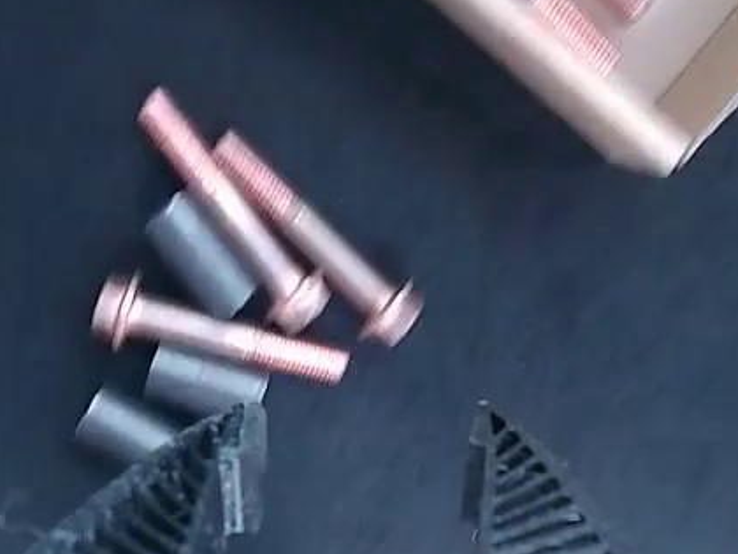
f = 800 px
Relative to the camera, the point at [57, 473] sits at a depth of 0.26 m.
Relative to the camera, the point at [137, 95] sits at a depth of 0.23 m.
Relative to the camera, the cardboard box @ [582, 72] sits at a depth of 0.20 m.
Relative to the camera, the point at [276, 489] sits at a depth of 0.26 m.
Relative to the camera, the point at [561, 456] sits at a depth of 0.26 m.
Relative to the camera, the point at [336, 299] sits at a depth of 0.25 m.
